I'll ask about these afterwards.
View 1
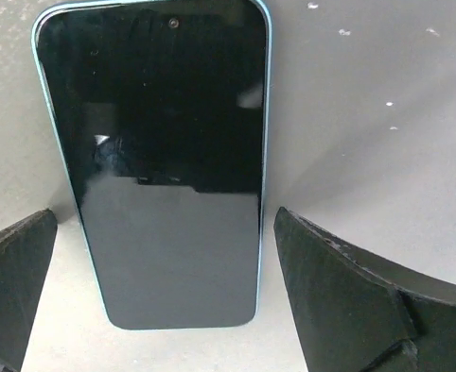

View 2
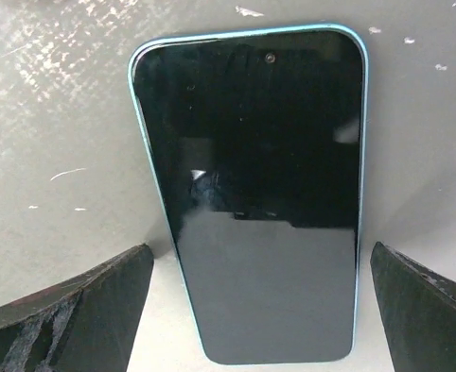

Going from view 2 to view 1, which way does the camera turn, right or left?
right

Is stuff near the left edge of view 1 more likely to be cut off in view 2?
no

